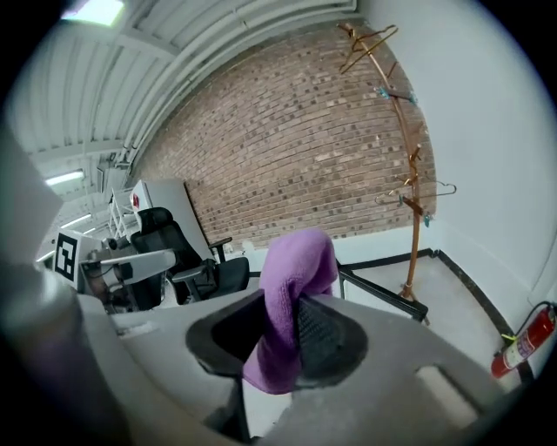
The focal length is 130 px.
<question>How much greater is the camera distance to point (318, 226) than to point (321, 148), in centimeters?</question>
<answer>About 23.3 cm.</answer>
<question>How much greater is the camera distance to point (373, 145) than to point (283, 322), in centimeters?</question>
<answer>About 71.7 cm.</answer>
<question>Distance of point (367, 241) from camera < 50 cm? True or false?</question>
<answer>False.</answer>
